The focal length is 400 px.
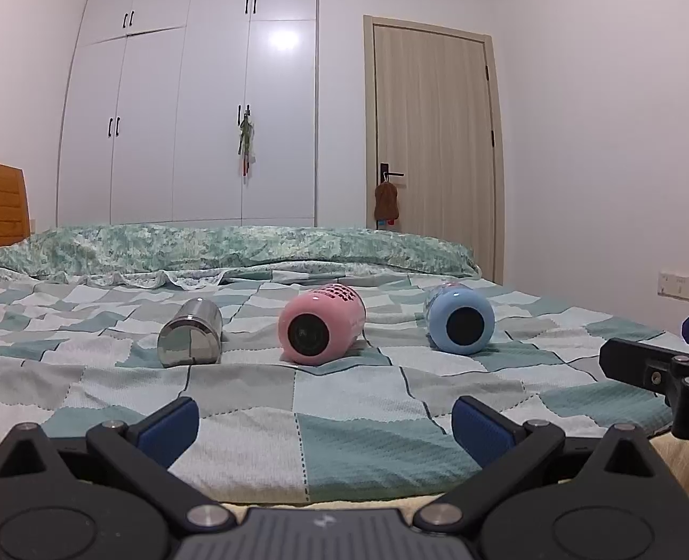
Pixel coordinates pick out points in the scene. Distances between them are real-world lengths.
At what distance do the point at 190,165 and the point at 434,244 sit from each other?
5.350ft

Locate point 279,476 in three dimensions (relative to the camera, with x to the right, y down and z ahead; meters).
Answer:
(-0.034, 0.105, 0.193)

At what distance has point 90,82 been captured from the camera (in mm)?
2062

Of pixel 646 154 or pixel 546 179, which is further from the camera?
pixel 546 179

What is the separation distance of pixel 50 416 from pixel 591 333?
61.5 cm

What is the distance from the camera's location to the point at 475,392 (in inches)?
12.36

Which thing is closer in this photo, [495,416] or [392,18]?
[495,416]

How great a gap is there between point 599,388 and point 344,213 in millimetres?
2133

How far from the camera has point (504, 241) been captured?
250.0cm

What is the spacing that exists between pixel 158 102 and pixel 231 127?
53.5cm

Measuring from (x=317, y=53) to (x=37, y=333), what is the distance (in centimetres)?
234.9

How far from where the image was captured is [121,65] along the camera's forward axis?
2.079 metres

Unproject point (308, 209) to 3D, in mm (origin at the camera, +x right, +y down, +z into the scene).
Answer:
(-211, -419, 2326)

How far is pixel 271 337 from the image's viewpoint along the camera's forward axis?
1.661 feet

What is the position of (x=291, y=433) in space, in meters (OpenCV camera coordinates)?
(-0.033, 0.098, 0.241)

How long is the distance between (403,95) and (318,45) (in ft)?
2.086

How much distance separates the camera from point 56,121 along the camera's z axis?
2002 millimetres

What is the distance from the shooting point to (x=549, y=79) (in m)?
1.870

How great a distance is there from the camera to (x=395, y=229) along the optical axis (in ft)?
7.875

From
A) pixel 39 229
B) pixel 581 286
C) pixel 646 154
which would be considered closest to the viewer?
pixel 646 154

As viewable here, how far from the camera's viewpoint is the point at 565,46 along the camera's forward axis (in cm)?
165.2

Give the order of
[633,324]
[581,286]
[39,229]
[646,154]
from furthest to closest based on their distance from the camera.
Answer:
[39,229] → [581,286] → [646,154] → [633,324]

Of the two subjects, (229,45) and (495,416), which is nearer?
(495,416)
